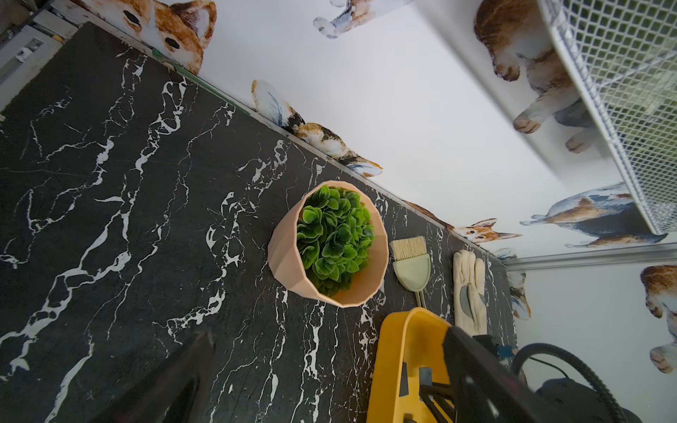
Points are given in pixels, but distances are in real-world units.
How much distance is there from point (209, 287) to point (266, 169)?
6.93 inches

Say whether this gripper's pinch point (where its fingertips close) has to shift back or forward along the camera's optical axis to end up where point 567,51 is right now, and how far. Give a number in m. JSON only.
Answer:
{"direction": "forward", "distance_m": 0.053}

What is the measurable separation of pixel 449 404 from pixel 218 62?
0.573 meters

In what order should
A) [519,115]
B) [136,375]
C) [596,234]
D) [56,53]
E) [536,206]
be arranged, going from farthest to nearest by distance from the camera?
[596,234], [536,206], [519,115], [56,53], [136,375]

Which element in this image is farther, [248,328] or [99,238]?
[248,328]

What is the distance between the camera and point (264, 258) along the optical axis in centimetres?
33.5

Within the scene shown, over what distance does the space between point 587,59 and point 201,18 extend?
38.4 cm

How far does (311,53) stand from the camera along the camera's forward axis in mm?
315

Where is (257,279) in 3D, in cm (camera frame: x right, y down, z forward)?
(-10.0, 9.2, 32.2)

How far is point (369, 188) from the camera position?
501 mm

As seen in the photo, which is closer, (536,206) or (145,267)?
(145,267)

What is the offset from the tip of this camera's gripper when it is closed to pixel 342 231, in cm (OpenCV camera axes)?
(1.3, -2.4, 18.1)

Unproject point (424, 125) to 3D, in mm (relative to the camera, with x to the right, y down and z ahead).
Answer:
(151, -125, 387)

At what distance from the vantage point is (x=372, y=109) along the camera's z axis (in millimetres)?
376

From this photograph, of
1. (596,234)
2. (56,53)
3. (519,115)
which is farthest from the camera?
(596,234)

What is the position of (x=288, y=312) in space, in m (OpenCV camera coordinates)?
(-0.061, 0.140, 0.334)

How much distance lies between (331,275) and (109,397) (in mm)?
233

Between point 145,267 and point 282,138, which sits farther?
point 282,138

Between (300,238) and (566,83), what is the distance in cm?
37.8

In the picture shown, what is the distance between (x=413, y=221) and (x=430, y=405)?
0.324 m

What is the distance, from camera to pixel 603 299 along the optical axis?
0.634m

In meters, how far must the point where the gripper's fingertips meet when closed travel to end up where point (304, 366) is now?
0.282

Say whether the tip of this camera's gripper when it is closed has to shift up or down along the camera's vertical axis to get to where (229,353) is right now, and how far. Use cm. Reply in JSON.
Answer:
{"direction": "down", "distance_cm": 11.3}

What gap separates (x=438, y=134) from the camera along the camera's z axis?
1.304 ft

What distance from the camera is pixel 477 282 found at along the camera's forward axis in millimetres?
629

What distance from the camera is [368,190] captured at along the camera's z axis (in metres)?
0.496

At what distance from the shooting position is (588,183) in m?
0.445
